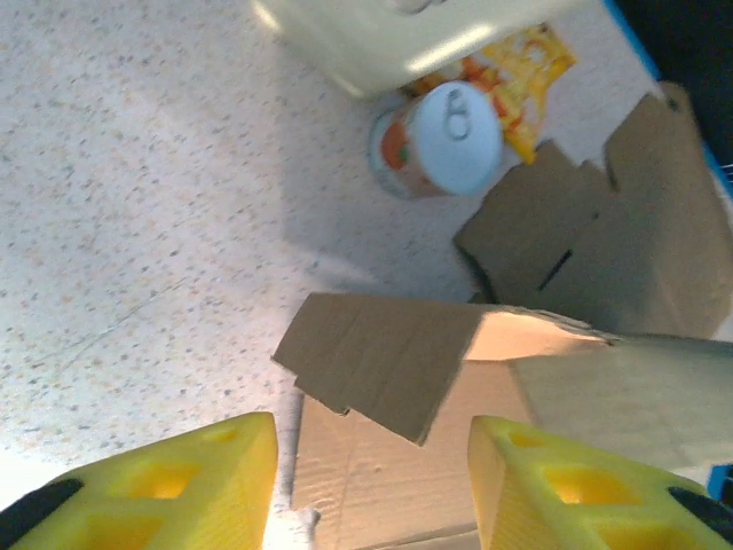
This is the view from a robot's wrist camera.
Prompt: Is the gap between the camera and the spot at pixel (44, 497) smaller than 2 cm?
Response: no

Prompt: Guess how far the spot at pixel (125, 225) is from the lens. (Unit: cm)
Response: approx. 26.0 cm

Prompt: From this vantage point, how far off is the spot at pixel (189, 41)? (Unit: cm)
Response: approx. 27.2 cm

Prompt: How far does the spot at pixel (229, 183) lie from the point of view of this shot? (Unit: cm)
Response: approx. 28.8 cm

Prompt: How far is the spot at pixel (9, 213) from me, looking through this camera? (Unit: cm)
Response: approx. 23.3 cm

